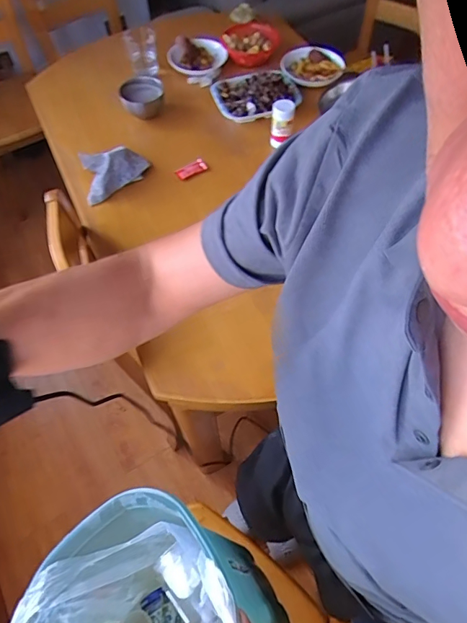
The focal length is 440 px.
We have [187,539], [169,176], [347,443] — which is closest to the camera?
[347,443]

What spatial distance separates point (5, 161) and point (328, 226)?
6.783 feet

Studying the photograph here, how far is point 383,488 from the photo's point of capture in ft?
1.168

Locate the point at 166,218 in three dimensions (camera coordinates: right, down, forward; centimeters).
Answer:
(-16.8, -23.5, 109.8)

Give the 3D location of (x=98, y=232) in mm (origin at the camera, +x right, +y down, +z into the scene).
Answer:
(-311, -182, 1006)

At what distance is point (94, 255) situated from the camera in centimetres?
101.3

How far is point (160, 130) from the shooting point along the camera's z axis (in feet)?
3.738

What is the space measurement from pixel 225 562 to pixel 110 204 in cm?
78.5

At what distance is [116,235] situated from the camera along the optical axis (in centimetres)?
103.5

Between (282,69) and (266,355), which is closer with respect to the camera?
(266,355)

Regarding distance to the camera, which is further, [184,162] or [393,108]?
[184,162]

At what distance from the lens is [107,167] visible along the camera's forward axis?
3.368 ft

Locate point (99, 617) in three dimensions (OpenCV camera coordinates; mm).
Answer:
(-185, 423, 605)

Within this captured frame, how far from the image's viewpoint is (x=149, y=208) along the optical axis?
1.059 m

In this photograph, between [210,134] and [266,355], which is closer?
[266,355]

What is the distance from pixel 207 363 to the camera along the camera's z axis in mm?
804

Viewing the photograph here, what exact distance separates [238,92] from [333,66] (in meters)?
0.296

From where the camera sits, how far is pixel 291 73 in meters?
1.231

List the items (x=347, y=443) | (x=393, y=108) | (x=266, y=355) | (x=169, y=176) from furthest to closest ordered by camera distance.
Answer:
1. (x=169, y=176)
2. (x=266, y=355)
3. (x=347, y=443)
4. (x=393, y=108)

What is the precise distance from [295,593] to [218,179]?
984 mm

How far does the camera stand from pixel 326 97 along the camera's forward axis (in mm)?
1048

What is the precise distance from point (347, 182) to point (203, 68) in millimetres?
1169

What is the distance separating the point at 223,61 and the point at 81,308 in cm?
115.9
